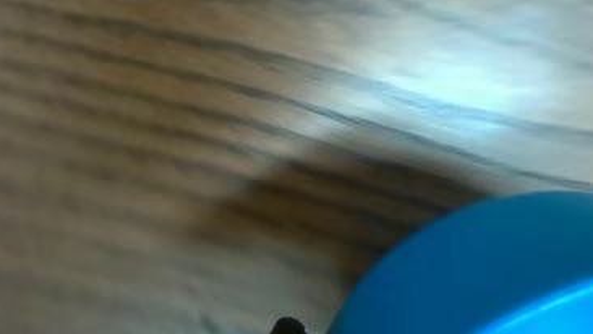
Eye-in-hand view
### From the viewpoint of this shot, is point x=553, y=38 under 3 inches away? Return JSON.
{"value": false}

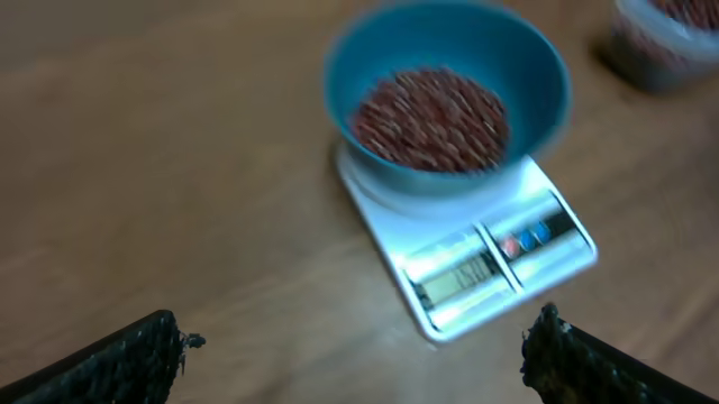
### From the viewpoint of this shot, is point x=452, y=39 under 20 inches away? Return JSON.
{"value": true}

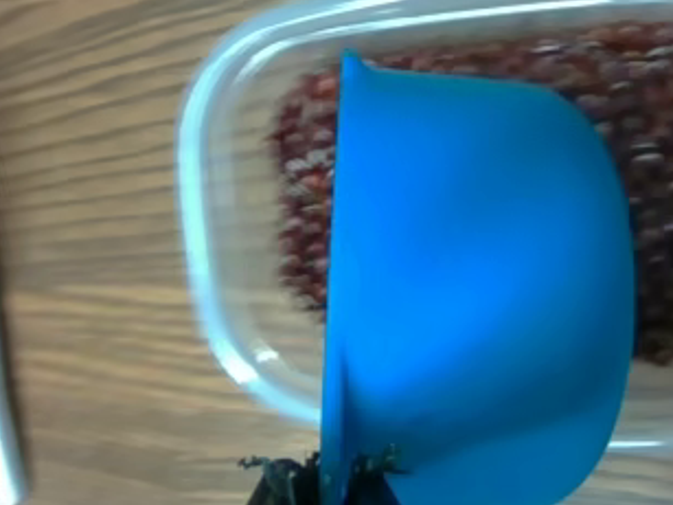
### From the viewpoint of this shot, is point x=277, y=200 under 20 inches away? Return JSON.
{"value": true}

